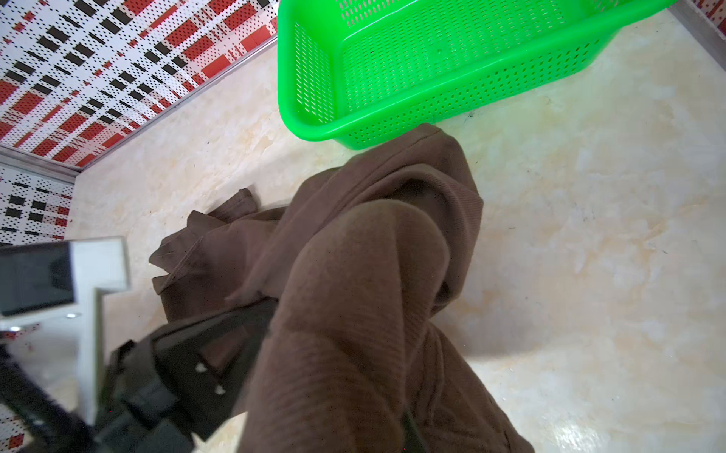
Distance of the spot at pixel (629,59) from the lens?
0.268 metres
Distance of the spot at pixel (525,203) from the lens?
0.267 metres
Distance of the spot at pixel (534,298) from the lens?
0.242 metres
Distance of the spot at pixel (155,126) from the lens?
0.608 metres
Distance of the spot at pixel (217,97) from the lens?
0.540 metres
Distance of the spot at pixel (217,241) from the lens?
0.366 metres
